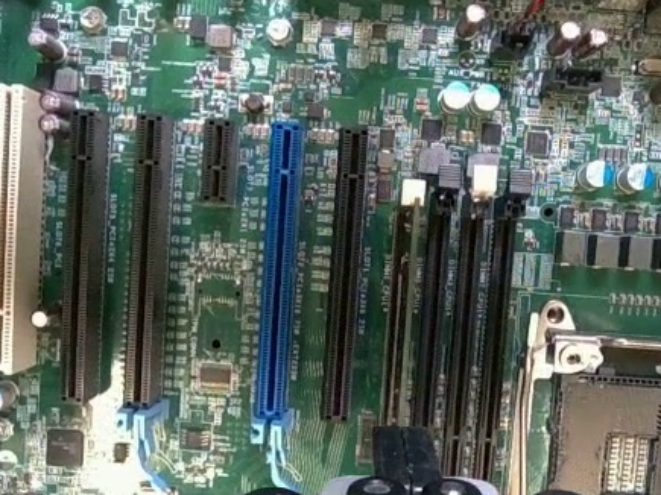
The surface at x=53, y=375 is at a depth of 7.6 inches.
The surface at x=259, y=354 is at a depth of 7.3 inches.
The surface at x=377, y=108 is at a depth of 7.4 inches.
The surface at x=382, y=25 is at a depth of 7.4 inches.
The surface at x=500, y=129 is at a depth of 7.3 inches.
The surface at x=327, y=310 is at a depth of 7.4 inches.
